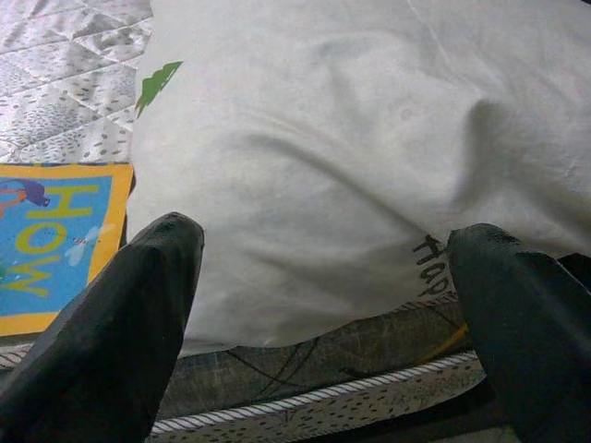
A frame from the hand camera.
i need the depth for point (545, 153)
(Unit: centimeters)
16.8cm
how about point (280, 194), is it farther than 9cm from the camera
yes
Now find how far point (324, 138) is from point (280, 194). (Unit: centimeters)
3.4cm
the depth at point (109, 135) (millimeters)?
393mm
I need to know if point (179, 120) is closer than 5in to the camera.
no
